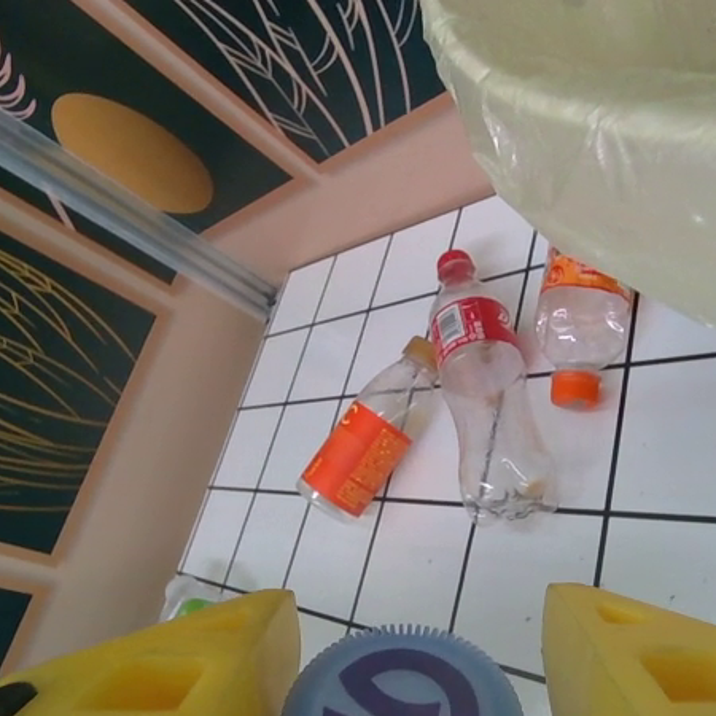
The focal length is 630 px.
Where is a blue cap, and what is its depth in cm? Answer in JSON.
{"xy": [395, 692], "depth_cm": 8.0}
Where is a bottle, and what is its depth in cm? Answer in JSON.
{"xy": [508, 481], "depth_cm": 41.5}
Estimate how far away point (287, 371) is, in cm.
72.6
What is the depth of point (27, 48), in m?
0.572
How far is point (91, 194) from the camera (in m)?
0.733
